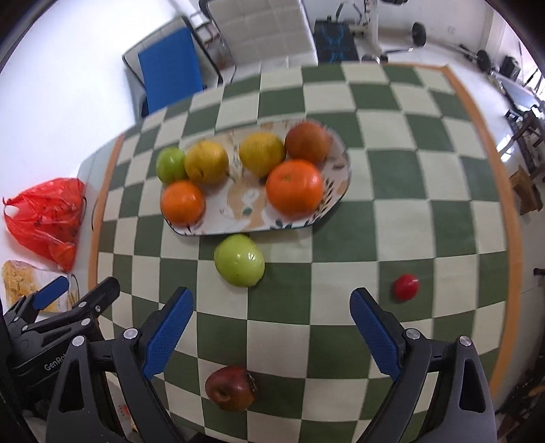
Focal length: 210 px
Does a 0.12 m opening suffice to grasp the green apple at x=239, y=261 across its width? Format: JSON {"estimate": true}
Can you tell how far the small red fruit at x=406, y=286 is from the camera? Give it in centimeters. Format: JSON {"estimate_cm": 18.7}
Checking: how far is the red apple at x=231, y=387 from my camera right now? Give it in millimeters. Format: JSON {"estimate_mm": 187}
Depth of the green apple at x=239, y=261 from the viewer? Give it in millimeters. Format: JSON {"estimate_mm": 214}
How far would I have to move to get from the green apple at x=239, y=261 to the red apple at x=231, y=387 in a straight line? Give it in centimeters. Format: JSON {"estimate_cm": 15.0}
